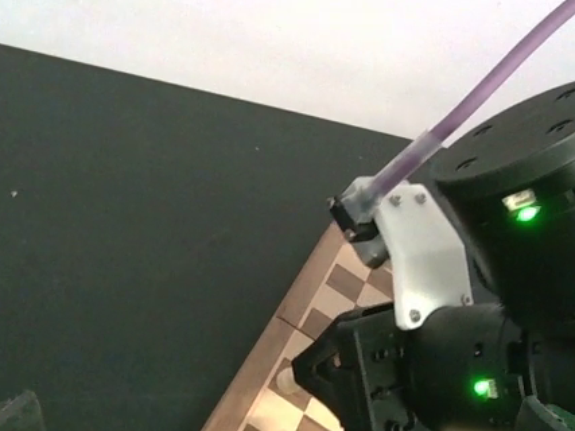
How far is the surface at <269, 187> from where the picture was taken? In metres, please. 0.53 metres
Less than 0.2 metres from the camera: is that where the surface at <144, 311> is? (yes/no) No
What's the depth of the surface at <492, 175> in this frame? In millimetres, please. 140 millimetres
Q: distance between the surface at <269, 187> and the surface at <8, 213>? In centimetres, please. 24 centimetres
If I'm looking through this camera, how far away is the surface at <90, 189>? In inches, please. 17 inches
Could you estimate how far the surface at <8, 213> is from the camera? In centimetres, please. 39 centimetres
